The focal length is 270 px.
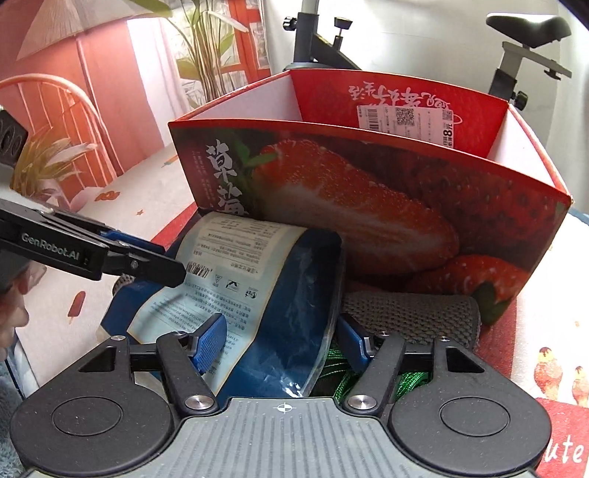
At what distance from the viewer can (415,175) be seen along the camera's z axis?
0.141 meters

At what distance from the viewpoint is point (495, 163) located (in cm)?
10.9

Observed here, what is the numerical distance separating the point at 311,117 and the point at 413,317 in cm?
33.4

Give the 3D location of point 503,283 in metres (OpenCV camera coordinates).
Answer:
(0.142, 0.027, 0.147)

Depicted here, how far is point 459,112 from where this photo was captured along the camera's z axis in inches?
10.70

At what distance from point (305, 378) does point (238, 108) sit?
28.2 cm

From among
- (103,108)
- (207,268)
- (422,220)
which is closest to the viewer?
(422,220)

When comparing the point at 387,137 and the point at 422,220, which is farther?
the point at 422,220

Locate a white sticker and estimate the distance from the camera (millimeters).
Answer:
[409, 120], 316 millimeters

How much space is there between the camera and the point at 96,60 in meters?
0.325

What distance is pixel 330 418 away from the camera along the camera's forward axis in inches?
1.97

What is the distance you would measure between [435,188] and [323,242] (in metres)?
0.079

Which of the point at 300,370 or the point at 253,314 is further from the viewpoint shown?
the point at 253,314

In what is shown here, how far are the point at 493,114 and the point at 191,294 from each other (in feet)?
1.229

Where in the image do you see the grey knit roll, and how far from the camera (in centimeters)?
(413, 316), 15.0 centimeters

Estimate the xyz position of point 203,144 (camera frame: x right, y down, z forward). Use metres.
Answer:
(-0.074, -0.080, 0.212)

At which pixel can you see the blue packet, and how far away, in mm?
(291, 294), 161 mm

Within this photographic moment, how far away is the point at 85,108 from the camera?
0.351m

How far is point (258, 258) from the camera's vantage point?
0.579ft

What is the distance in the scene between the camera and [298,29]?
2.240 ft

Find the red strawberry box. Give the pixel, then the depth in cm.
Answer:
[368,205], 17.3 cm
